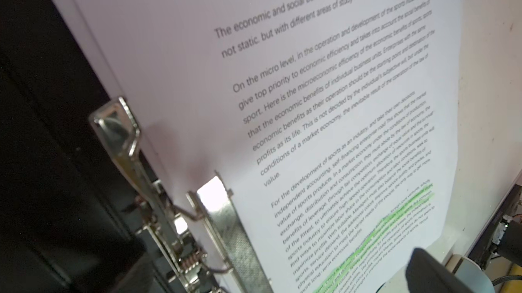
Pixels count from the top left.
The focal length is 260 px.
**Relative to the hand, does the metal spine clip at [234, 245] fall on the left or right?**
Left, I think.

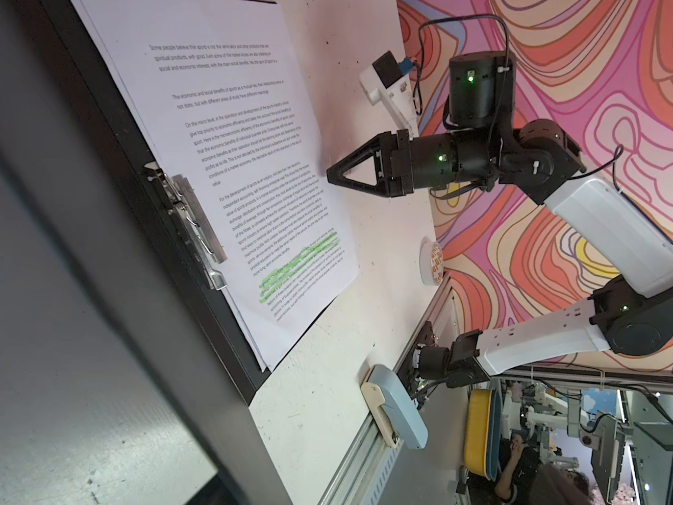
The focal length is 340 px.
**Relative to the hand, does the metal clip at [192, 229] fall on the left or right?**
Left, I think.

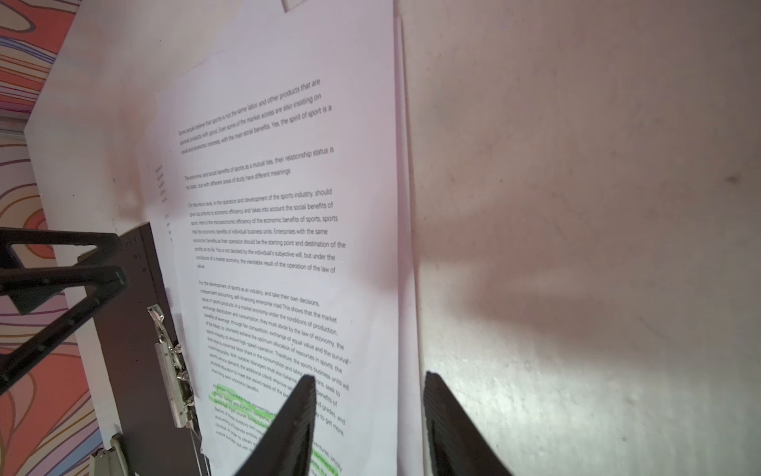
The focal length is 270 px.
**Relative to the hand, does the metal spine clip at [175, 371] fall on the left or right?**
Left, I think.

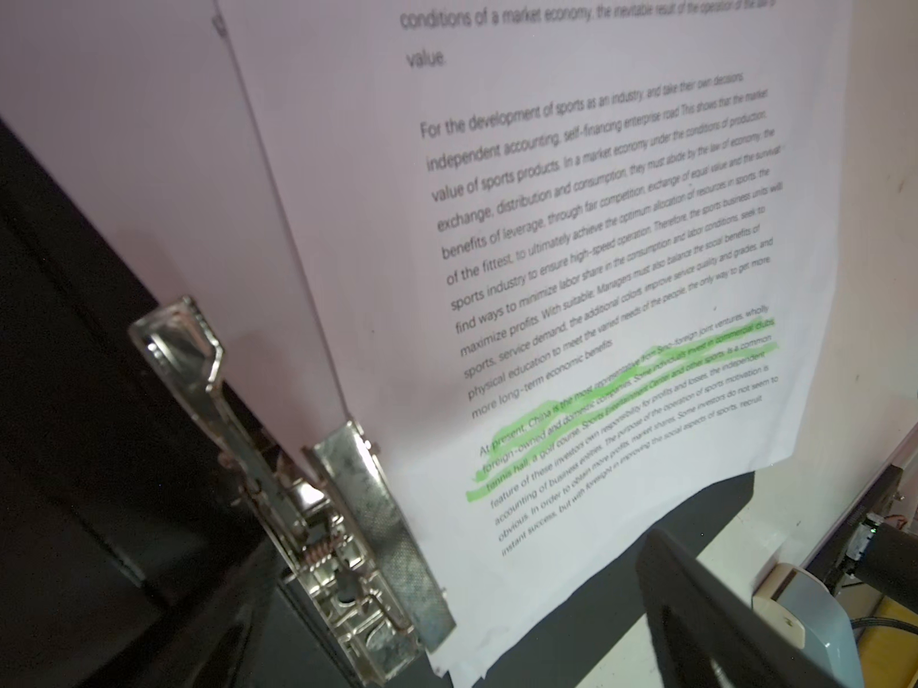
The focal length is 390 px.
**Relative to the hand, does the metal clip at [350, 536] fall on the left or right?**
Left, I think.

